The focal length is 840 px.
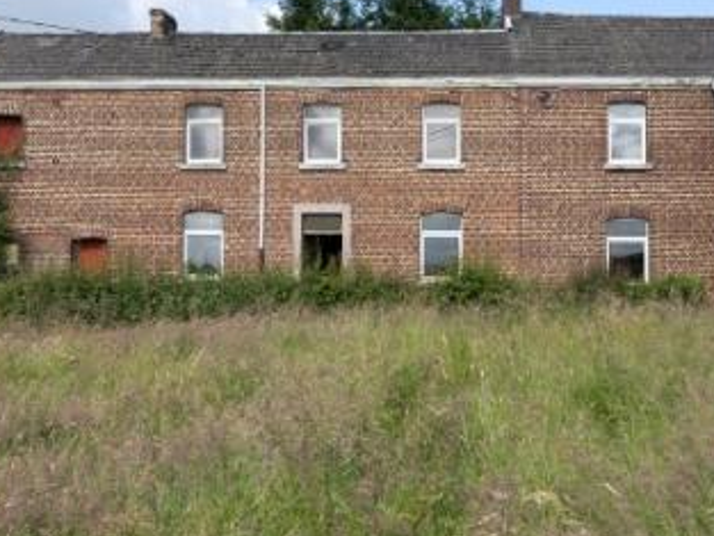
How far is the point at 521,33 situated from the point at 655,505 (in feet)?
65.8

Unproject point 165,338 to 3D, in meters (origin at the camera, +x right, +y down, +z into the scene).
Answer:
(-2.33, 0.83, 10.45)

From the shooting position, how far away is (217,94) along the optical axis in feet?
69.6

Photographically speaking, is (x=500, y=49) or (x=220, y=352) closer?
(x=220, y=352)

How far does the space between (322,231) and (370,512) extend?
18169mm

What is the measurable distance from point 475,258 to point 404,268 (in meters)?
1.79

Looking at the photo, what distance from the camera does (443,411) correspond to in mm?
5037

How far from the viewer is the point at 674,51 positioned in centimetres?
2089

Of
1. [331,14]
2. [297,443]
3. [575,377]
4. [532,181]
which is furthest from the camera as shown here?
[331,14]

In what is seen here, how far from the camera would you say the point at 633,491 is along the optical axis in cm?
337

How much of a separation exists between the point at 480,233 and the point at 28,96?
1189 centimetres

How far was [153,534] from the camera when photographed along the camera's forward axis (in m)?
3.21

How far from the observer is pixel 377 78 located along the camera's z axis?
68.2ft

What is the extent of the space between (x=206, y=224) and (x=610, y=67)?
1083cm

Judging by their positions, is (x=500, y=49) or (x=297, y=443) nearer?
(x=297, y=443)

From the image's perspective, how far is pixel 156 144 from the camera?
21179 millimetres

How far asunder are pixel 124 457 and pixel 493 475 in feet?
5.83

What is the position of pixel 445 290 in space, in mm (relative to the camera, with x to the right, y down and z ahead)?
(1815, 430, 17278)

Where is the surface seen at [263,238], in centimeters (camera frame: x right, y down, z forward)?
(-234, -78, 2123)

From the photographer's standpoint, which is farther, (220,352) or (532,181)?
(532,181)

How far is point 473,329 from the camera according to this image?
957 centimetres

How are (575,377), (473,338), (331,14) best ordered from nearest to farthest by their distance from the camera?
(575,377) < (473,338) < (331,14)

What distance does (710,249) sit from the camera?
20.0 metres
